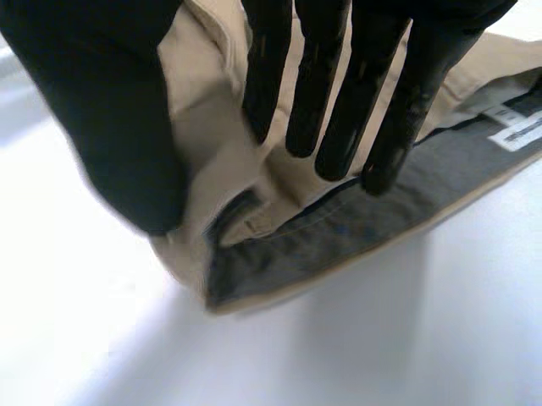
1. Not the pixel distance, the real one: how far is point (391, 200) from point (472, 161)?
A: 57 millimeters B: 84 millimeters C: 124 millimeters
A
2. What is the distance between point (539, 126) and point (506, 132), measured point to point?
22 millimeters
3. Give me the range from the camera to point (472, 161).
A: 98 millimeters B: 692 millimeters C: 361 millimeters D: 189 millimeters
D
